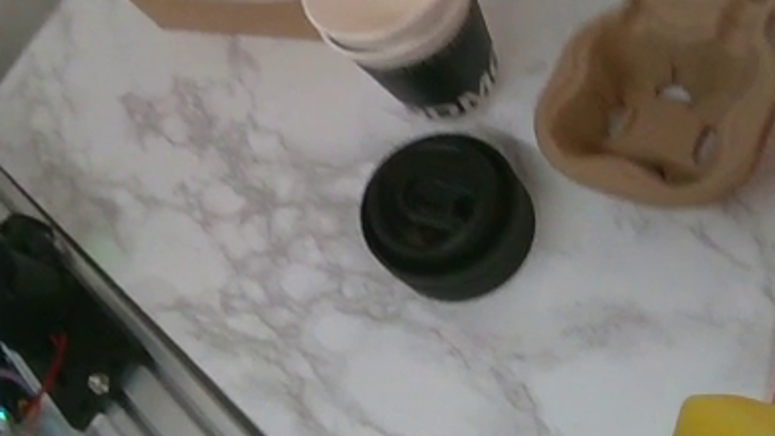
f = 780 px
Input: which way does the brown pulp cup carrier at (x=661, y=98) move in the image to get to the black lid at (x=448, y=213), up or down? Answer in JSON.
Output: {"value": "down"}
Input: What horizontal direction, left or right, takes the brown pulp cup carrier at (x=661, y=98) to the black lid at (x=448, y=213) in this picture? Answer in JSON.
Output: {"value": "left"}
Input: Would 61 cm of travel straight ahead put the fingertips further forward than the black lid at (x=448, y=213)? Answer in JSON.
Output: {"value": true}
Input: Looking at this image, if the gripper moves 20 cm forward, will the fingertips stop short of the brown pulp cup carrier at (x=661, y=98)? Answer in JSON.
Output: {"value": true}
